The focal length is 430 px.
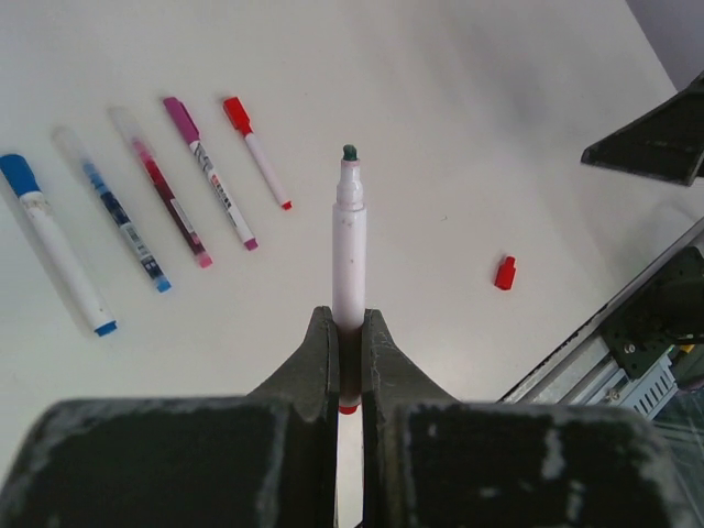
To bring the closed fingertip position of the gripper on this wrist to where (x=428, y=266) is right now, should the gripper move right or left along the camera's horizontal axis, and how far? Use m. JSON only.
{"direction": "right", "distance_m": 0.072}

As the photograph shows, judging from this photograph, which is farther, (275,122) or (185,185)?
(275,122)

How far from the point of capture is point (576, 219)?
0.49 metres

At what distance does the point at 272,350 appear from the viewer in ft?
1.14

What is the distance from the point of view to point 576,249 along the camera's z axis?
477 millimetres

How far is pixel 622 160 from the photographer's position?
0.32 m

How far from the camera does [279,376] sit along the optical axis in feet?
0.29

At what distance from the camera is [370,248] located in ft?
1.29

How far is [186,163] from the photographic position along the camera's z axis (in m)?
0.35

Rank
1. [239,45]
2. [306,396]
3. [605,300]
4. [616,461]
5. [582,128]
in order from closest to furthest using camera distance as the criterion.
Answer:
1. [616,461]
2. [306,396]
3. [239,45]
4. [605,300]
5. [582,128]

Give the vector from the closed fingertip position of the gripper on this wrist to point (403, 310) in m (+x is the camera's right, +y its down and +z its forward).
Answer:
(0.046, 0.023, 0.244)

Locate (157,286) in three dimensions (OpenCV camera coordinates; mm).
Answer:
(-149, 16, 322)

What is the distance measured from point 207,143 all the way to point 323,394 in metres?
0.33

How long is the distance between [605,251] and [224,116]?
436mm

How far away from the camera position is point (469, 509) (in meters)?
0.03

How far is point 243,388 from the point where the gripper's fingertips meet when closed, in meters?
0.22

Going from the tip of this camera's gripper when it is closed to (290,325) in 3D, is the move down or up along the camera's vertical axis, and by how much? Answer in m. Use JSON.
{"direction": "down", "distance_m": 0.031}

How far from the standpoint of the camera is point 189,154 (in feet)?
1.16

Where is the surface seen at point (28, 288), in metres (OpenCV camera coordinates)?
(-0.231, 0.017, 0.298)

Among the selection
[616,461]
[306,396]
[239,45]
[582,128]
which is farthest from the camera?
[582,128]

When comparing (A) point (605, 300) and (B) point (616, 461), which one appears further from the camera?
(A) point (605, 300)

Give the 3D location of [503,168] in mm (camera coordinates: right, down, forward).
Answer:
(160, -104, 463)

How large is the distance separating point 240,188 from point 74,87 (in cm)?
14.7

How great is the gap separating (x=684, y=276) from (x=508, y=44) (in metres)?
0.35

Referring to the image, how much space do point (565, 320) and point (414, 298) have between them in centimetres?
18.2

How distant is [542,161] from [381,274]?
9.71 inches

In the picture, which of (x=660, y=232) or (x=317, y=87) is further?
(x=660, y=232)
